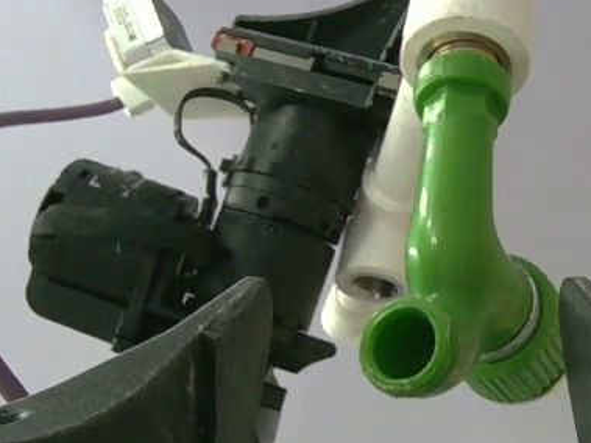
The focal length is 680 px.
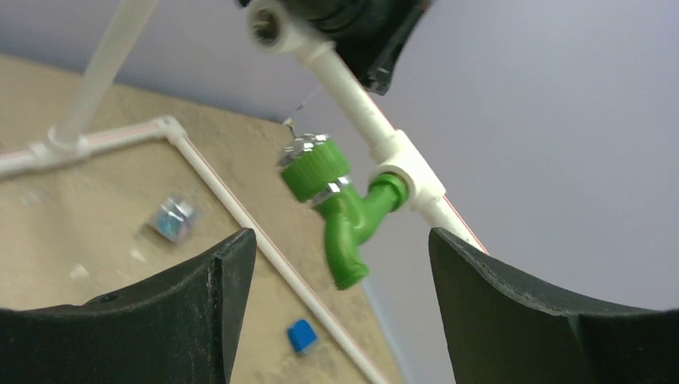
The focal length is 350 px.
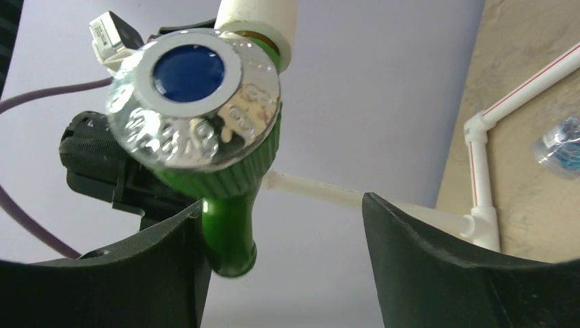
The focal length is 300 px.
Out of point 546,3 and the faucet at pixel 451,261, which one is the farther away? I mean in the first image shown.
point 546,3

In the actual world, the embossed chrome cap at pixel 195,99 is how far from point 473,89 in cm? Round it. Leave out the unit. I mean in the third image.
63

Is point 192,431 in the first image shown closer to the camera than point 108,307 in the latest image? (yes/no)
No

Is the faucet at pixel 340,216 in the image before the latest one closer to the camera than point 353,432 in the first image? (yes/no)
Yes

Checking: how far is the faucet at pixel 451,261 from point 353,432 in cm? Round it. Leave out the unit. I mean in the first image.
52

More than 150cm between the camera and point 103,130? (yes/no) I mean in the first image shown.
No

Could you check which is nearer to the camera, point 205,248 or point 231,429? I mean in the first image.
point 231,429

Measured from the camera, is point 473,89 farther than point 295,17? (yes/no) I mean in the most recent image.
Yes

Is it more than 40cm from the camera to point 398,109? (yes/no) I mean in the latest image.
Yes

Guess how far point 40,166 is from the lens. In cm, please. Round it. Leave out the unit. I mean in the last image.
58

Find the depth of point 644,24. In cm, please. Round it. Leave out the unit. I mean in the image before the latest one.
50

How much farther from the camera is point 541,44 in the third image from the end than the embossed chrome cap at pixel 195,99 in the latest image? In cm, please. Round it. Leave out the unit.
61

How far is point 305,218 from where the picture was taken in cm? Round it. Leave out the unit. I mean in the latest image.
62

